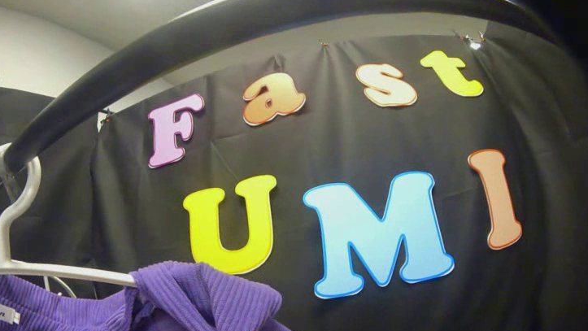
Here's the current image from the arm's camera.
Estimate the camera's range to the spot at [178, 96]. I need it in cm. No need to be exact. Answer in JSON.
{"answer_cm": 112}
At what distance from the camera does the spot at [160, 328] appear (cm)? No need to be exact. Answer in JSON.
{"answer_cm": 11}
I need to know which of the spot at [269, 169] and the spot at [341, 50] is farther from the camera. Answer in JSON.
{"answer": "spot at [341, 50]"}
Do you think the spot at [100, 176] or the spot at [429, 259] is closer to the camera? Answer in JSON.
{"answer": "spot at [429, 259]"}
